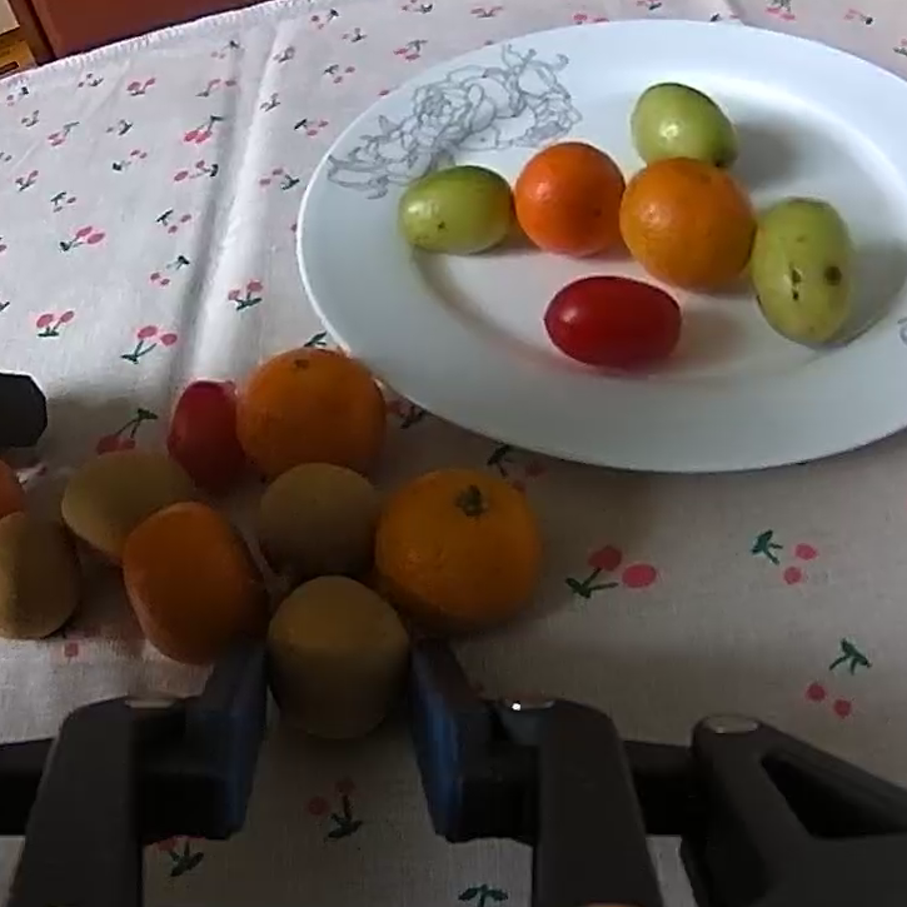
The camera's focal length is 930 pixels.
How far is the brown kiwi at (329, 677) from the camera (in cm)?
15.0
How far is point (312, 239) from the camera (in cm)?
25.5
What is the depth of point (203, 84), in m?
0.376
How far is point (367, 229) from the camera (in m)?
0.258
